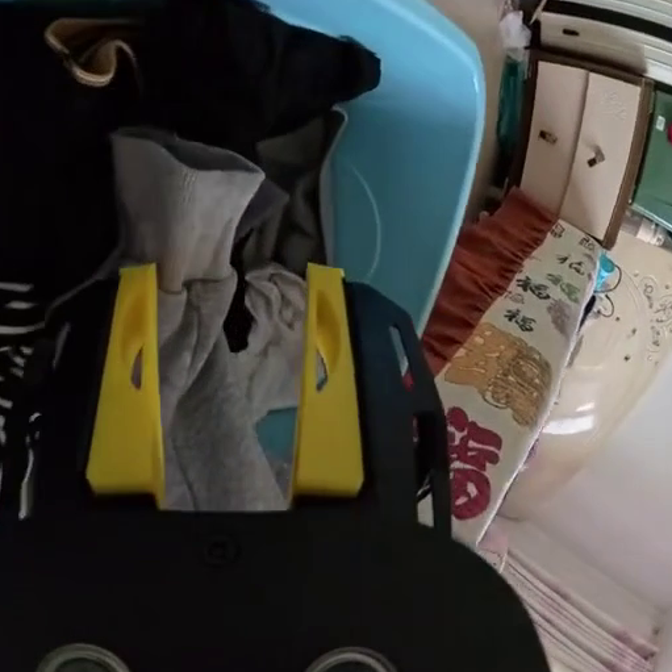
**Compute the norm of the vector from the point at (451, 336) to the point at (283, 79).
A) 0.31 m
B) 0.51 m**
B) 0.51 m

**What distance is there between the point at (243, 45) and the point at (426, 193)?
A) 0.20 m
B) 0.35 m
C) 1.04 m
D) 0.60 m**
A) 0.20 m

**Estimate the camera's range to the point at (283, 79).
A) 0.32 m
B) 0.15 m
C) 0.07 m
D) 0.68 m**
B) 0.15 m

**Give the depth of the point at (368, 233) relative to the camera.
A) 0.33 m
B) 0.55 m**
A) 0.33 m

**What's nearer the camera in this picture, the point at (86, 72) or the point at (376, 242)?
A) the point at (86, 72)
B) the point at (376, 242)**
A) the point at (86, 72)

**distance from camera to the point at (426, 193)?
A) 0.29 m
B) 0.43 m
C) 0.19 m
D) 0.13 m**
A) 0.29 m

